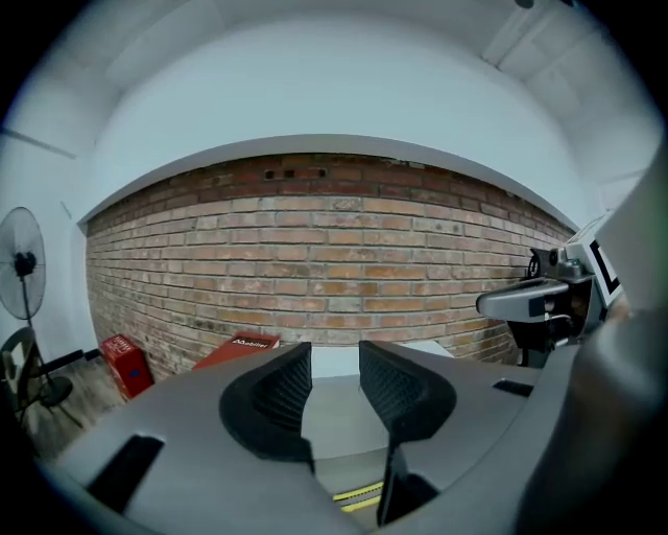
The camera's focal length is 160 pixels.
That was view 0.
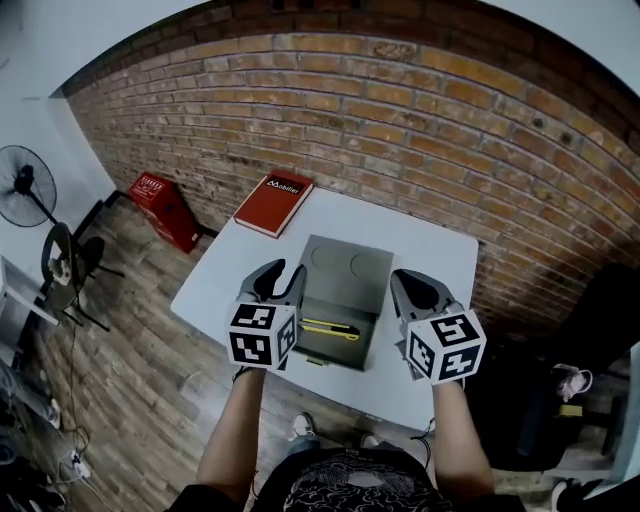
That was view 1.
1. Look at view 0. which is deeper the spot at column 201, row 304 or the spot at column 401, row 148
spot at column 201, row 304
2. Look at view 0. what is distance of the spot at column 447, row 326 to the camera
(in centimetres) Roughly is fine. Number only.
53
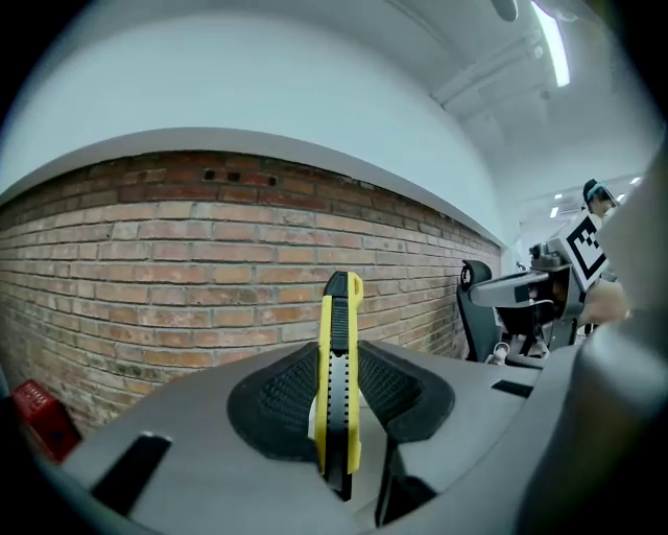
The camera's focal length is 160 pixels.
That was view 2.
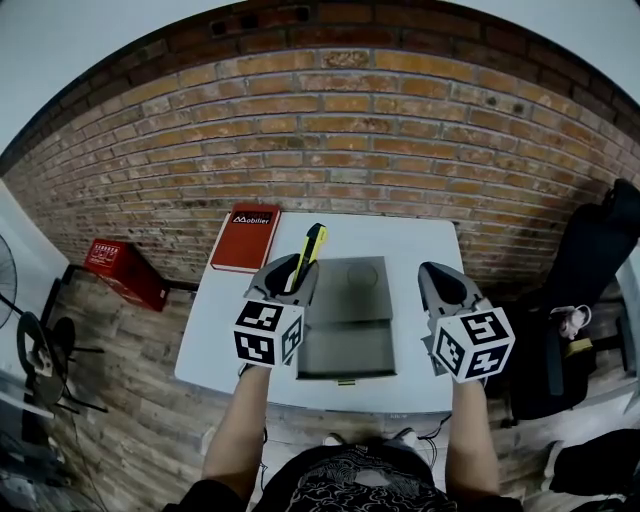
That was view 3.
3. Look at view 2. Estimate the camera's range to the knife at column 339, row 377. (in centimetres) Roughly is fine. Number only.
10
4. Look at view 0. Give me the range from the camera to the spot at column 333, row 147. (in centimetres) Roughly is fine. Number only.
43
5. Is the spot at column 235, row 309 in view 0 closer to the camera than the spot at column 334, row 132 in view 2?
No.
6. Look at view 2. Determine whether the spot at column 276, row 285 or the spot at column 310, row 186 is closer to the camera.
spot at column 276, row 285
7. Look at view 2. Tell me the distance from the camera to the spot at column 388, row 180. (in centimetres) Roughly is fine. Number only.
51
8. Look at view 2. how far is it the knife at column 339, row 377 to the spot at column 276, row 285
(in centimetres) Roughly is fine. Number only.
36
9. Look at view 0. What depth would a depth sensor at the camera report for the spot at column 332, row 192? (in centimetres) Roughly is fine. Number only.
50
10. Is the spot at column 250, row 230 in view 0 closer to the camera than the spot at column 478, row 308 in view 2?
Yes.
